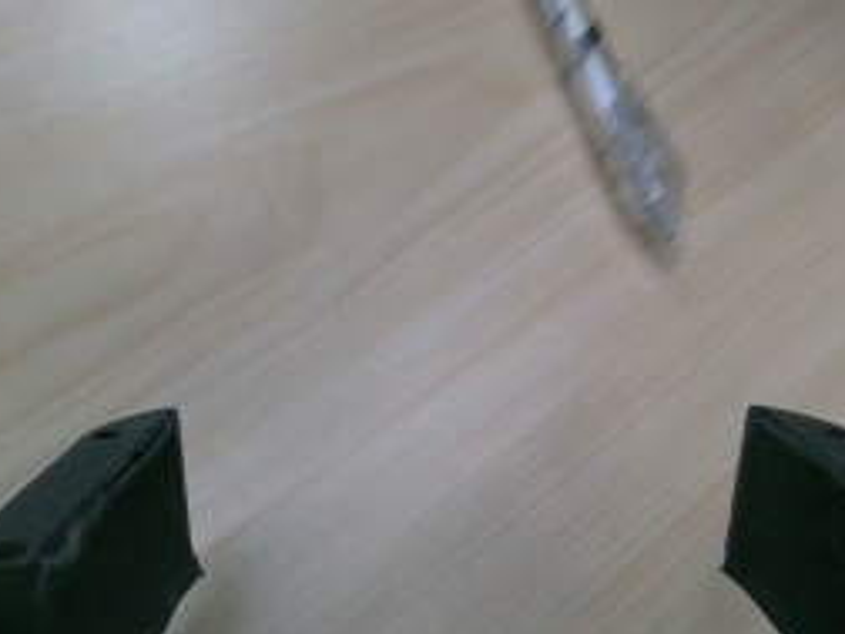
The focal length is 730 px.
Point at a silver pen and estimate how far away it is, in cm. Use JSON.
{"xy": [638, 155], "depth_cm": 16.1}
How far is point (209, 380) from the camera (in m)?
0.139
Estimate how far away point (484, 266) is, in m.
0.156
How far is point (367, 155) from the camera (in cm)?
16.6
